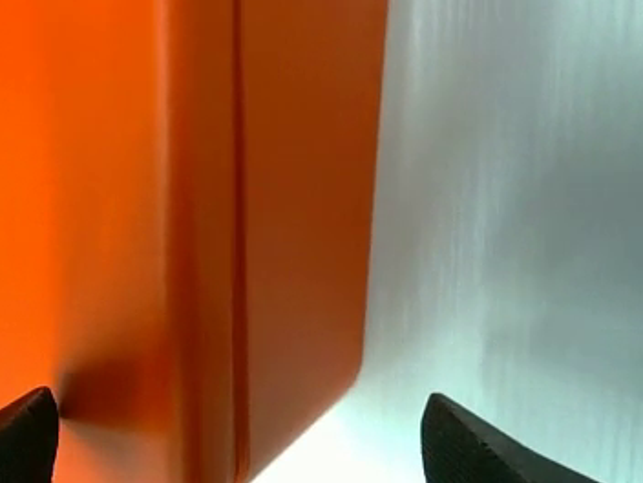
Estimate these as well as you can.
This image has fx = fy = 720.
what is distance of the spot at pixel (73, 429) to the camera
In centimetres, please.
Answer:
13.7
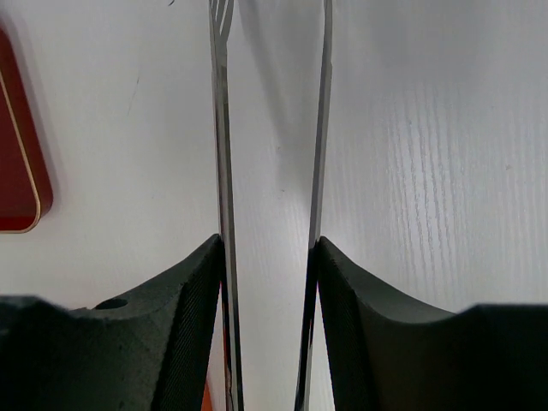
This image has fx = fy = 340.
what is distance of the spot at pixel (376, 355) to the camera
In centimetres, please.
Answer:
6.4
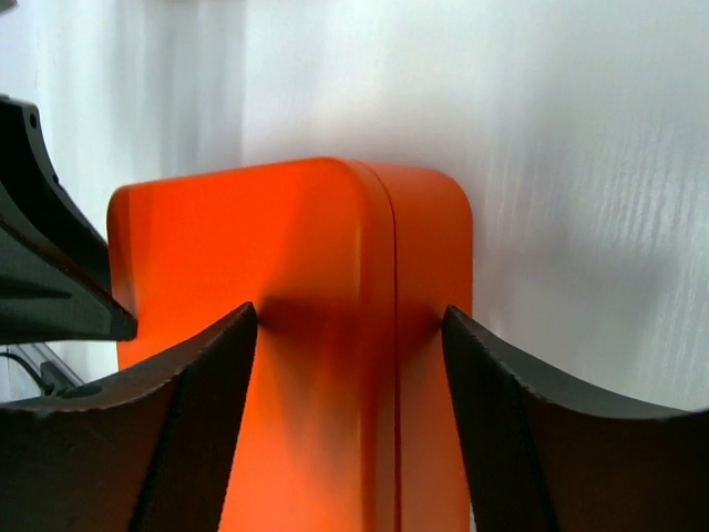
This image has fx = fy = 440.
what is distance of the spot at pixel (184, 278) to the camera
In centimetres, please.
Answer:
18.0
